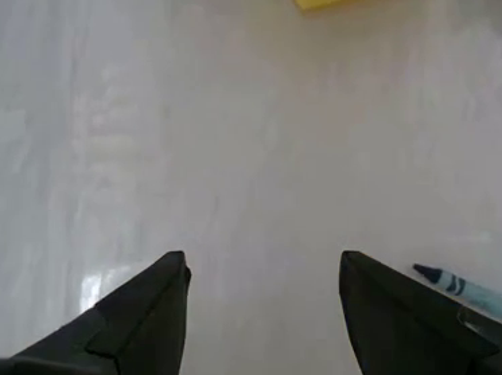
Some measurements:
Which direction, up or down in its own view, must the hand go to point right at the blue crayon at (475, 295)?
down
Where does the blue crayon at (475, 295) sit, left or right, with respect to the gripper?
right
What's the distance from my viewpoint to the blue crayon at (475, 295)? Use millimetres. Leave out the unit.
198
